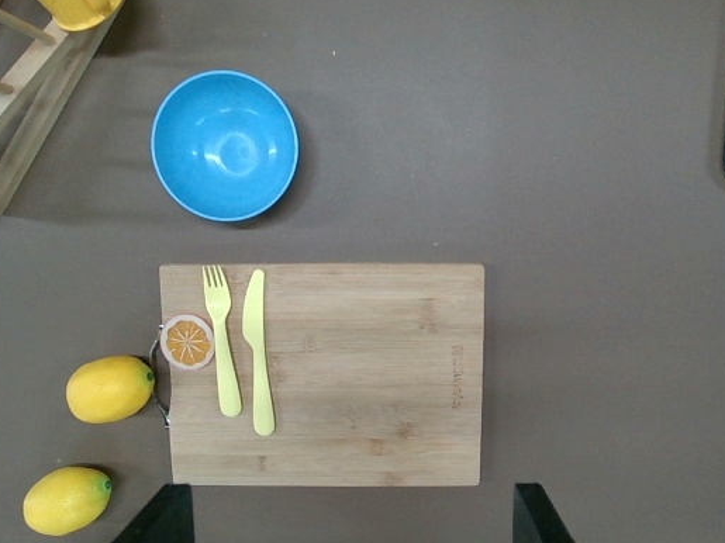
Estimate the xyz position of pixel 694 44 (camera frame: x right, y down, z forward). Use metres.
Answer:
(0.327, -0.224, 0.526)

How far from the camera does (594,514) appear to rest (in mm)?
576

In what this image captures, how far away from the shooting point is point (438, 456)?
564 mm

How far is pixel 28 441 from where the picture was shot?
1.966 ft

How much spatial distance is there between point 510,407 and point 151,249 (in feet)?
1.344

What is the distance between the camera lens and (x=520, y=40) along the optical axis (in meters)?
0.533

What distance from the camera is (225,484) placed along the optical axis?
1.910ft

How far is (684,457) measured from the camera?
565 millimetres

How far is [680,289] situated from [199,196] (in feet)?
1.621

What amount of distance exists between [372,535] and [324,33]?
52.9 cm

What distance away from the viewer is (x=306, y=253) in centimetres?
56.4

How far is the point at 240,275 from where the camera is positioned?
557mm

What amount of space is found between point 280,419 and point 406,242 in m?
0.226

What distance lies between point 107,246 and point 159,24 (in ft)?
0.746

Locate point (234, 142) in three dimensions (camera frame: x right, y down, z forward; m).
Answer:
(-0.125, -0.126, 0.545)

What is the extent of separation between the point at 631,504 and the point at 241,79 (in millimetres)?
594

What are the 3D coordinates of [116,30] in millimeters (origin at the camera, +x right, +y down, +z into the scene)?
(-241, -237, 552)

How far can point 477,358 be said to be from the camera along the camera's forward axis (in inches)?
21.68
